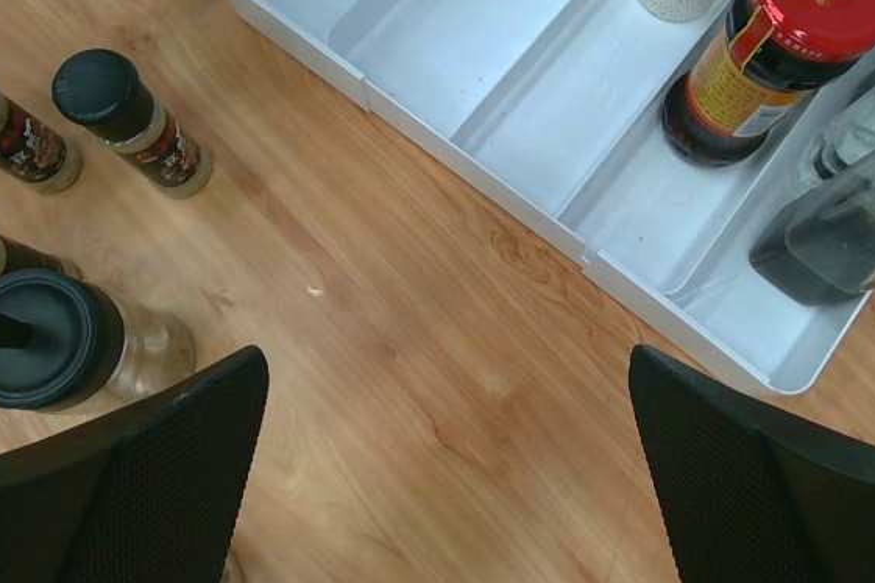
the black-lidded jar at 102,92 end-to-end length - 0.11m.
which nearer the white tray vs the black-lidded jar at 102,92 - The black-lidded jar.
distance from the white tray at 496,33 to the grey-lidded jar at 94,342 - 0.31m.
lens-to-grey-lidded jar at 94,342 distance - 0.26m.
